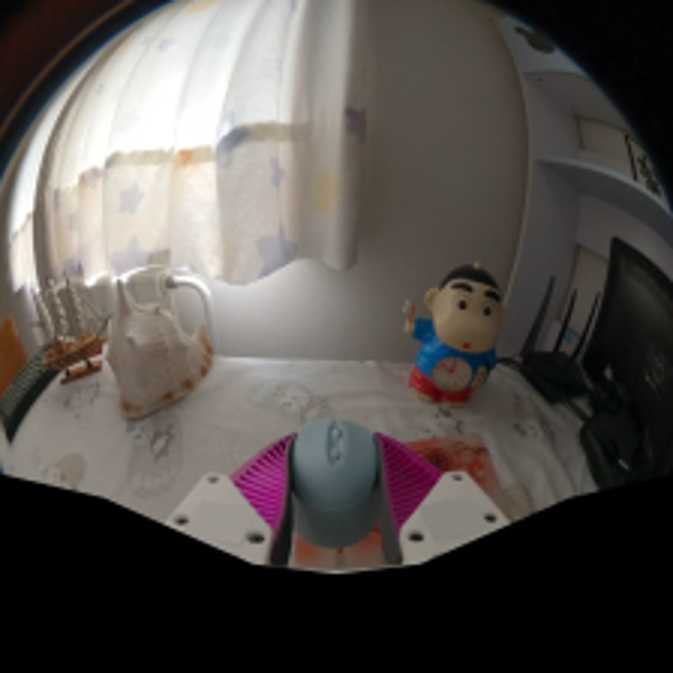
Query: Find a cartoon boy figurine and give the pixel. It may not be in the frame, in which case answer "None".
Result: (458,338)
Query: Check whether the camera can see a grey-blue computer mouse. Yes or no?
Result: yes
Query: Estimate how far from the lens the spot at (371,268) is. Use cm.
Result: 61.0 cm
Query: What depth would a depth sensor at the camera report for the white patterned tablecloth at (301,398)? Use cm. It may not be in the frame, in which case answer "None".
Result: 39.2 cm
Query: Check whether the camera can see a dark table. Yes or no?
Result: no
